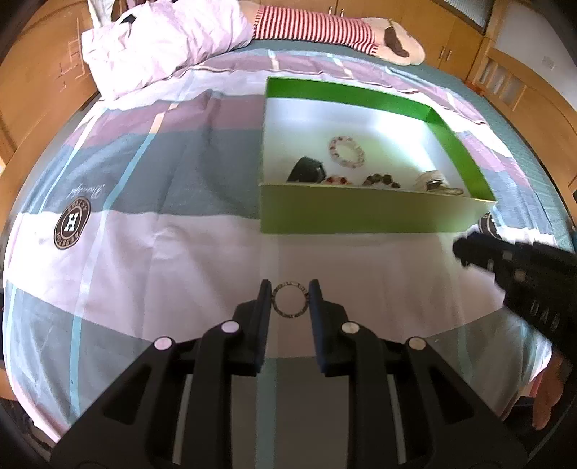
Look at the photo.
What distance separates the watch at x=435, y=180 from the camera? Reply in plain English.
0.227 m or so.
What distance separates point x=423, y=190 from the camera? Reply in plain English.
0.226 m or so.
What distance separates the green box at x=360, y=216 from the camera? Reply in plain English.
0.193 m or so.
